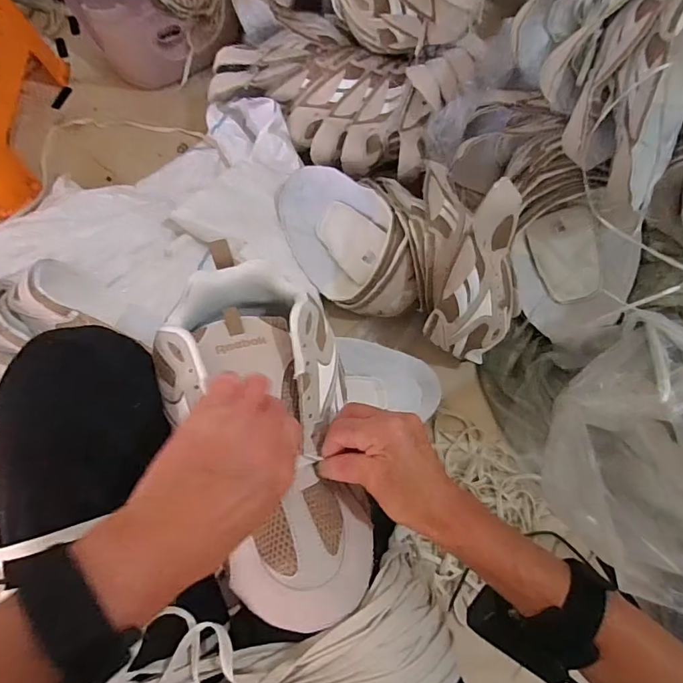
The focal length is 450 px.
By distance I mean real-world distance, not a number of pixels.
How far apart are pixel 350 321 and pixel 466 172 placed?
323mm

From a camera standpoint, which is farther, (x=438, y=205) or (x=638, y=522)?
(x=438, y=205)

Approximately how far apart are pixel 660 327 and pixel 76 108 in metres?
1.045

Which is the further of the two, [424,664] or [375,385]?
[375,385]

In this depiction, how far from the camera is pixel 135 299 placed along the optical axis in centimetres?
69.2

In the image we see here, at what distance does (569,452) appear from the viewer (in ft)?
1.588

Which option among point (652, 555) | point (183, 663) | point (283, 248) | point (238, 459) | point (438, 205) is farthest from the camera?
point (283, 248)

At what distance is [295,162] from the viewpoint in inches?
31.76

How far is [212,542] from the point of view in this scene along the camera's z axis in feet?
0.731

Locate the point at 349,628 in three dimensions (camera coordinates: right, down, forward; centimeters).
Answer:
(0.5, 18.9, 29.6)

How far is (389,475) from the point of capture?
291mm

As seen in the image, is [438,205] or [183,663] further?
[438,205]

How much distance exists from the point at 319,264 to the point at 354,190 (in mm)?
137

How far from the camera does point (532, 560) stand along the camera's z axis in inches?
11.04

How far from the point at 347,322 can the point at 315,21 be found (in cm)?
52.1

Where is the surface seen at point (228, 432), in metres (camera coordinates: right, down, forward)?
(-0.060, 0.048, 0.242)

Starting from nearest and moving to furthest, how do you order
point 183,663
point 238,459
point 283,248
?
point 238,459
point 183,663
point 283,248

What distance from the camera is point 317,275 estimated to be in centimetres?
78.2

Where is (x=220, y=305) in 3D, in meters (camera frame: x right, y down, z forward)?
(-0.099, -0.030, 0.381)

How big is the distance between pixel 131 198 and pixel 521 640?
789 mm

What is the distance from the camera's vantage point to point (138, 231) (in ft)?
2.374

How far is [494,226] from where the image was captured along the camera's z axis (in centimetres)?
59.6

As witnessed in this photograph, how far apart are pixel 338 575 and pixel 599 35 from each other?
703 millimetres
